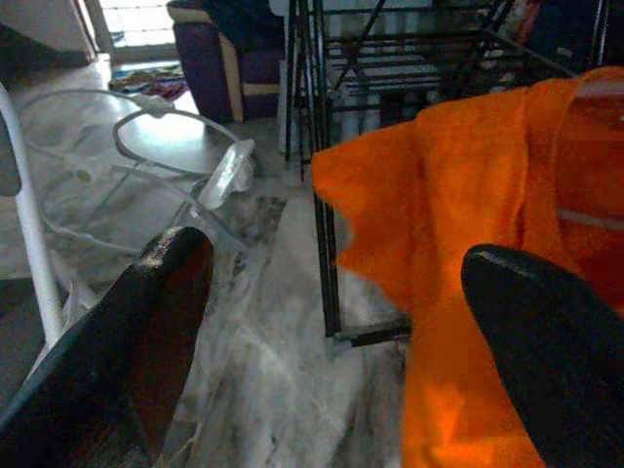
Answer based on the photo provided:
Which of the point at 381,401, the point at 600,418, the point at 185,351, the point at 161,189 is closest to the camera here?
the point at 600,418

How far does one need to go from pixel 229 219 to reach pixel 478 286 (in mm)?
1139

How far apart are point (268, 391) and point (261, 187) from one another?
2.291 ft

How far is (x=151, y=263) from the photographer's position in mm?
76

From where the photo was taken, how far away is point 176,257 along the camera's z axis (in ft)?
0.260

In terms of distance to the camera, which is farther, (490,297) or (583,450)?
(490,297)

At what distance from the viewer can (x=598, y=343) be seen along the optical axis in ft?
0.198

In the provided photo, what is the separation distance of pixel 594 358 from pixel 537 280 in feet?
0.058

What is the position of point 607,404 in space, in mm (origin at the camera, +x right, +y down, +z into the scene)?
(44, 26, 59)

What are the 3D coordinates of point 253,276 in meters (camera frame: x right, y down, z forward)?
(-0.163, 0.114, 1.035)

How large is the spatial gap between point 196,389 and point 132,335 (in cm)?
83.7

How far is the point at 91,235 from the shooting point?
1153mm

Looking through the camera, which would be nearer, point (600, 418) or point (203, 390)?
point (600, 418)

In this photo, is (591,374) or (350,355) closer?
(591,374)

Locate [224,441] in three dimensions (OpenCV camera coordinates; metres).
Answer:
(-0.170, 0.392, 0.736)

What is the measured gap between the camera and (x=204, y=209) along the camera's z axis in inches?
38.33

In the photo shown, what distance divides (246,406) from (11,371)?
1.462ft

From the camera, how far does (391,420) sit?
2.503ft

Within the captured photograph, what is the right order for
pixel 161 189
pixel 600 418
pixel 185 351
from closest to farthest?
pixel 600 418 → pixel 185 351 → pixel 161 189

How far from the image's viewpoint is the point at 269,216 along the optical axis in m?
1.206

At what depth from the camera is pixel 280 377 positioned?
2.720ft

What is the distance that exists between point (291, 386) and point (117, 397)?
814 mm

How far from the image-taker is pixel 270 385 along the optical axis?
32.15 inches
